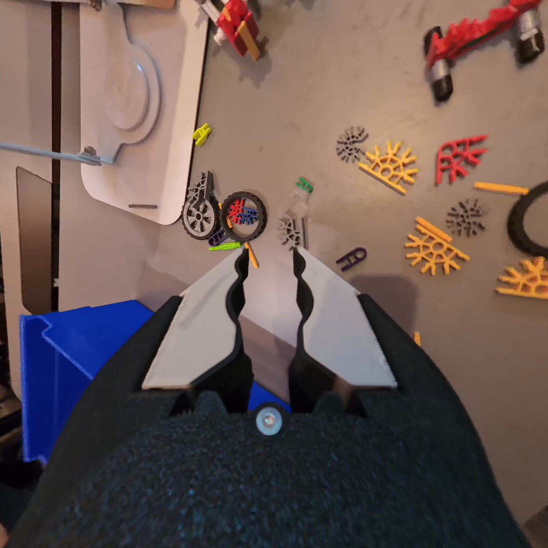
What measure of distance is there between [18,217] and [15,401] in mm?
2754

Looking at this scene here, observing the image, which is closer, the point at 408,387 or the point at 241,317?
the point at 408,387

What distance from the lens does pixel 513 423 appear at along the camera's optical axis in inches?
6.27

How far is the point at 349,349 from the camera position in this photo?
0.072m

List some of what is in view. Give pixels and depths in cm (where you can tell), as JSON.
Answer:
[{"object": "black tyre", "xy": [243, 216], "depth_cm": 20.6}, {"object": "orange rod", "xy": [252, 257]}, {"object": "lime green rod", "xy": [225, 246], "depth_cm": 22.1}, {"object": "grey snowflake connector", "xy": [289, 233], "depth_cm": 19.7}, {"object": "grey wheel", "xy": [198, 220], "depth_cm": 22.7}]

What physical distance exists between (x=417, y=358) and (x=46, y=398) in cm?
37.0

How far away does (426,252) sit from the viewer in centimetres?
15.6

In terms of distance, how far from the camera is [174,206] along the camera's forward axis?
23.9 centimetres

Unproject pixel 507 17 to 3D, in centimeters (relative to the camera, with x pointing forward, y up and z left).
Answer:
(11.7, 13.1, -11.9)

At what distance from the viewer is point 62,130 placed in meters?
0.292

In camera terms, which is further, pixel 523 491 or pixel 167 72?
pixel 167 72

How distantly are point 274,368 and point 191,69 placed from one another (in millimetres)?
286

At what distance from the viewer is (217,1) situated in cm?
18.5

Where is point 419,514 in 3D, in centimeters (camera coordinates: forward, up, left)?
(3.9, -4.1, -2.5)

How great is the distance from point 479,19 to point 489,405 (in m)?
0.242

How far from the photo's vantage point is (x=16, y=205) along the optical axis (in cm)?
37.2

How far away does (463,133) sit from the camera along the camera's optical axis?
142 millimetres

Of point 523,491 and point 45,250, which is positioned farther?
point 45,250
